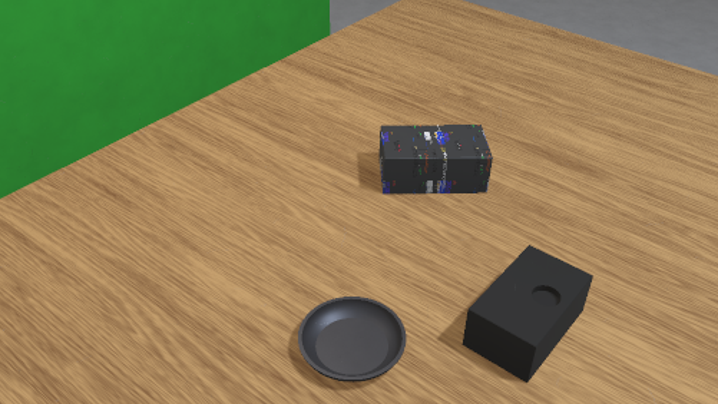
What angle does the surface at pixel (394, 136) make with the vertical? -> 90°
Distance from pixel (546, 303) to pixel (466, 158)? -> 184 mm
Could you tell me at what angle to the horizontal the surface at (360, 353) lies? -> 0°
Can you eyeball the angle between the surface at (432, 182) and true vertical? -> 0°
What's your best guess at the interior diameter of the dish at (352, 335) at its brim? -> 76 mm
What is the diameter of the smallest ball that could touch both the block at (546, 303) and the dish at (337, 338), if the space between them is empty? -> 44 mm
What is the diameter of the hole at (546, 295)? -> 22 mm
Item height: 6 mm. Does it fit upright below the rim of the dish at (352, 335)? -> Yes
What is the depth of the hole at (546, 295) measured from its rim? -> 6 mm
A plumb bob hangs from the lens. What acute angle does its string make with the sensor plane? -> 38°
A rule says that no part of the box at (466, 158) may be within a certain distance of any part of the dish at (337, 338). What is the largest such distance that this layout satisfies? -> 154 mm
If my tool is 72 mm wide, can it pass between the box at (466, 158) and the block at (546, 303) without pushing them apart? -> Yes
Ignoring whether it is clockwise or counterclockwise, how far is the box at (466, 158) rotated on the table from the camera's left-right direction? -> 2°
